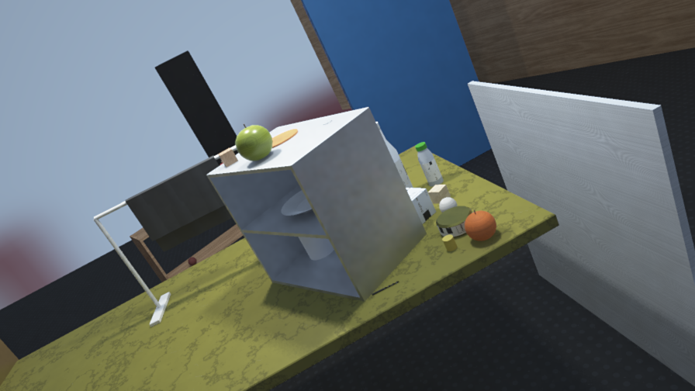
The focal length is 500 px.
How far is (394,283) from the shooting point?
1.07 meters

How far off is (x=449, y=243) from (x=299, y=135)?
412 millimetres

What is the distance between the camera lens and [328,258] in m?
1.29

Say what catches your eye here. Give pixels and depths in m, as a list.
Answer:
- can [453,221]: 1.119 m
- cap [449,243]: 1.075 m
- cube [228,157]: 1.189 m

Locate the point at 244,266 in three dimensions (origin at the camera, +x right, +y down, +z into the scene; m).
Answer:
(-0.308, 0.213, 1.511)

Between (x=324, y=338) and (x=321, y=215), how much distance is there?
0.25m

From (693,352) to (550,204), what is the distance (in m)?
0.56

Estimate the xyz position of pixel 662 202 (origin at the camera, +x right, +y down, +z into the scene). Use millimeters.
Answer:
(700, 15, 1123)

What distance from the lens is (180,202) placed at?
139.5 cm

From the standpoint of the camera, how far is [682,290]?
47.97 inches

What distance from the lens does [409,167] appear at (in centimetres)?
162.4

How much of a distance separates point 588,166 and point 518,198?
1.012 ft

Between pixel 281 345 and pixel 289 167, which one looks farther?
pixel 281 345

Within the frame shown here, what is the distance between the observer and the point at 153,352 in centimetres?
128.5

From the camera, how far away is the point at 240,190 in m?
1.27

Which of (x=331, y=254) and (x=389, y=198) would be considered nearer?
(x=389, y=198)

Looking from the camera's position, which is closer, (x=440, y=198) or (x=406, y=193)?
(x=406, y=193)

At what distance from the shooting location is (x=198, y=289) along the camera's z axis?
151.4cm
